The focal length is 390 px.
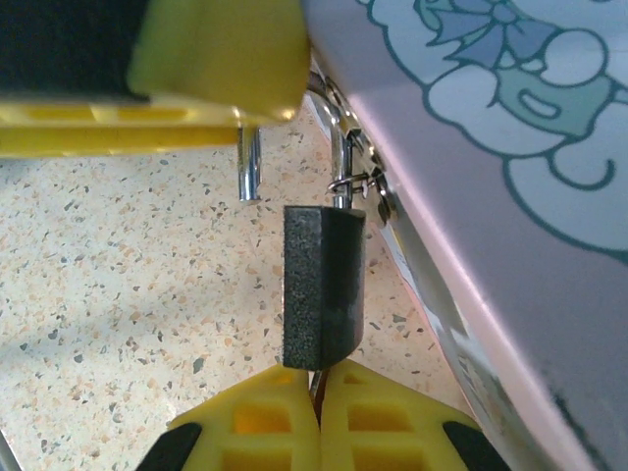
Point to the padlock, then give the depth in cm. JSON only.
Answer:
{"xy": [323, 287], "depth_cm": 6.4}

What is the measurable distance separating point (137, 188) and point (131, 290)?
0.05 metres

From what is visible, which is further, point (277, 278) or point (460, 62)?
point (277, 278)

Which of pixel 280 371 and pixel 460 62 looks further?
pixel 280 371

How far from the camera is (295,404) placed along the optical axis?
0.07 m

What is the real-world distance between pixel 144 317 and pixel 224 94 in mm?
113

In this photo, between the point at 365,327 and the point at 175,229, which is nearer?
the point at 365,327

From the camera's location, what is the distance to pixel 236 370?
0.401 ft

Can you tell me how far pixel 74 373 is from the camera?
0.443 ft

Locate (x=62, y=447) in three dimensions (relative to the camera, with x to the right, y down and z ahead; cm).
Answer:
(-8.3, 6.8, 12.5)

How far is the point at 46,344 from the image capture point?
143mm

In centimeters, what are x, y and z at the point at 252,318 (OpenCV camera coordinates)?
(-2.1, 2.6, 12.8)

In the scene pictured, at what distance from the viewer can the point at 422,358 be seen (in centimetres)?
11.1

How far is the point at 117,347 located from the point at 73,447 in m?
0.03

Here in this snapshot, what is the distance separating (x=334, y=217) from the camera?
0.215 feet

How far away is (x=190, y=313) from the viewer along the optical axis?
0.13 m

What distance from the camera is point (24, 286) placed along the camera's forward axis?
0.16m
